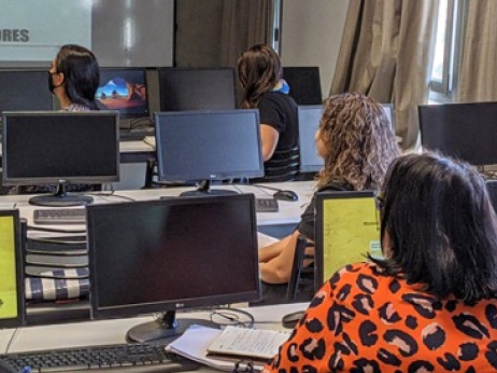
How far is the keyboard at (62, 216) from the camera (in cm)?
377.7
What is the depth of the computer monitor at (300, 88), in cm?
604.3
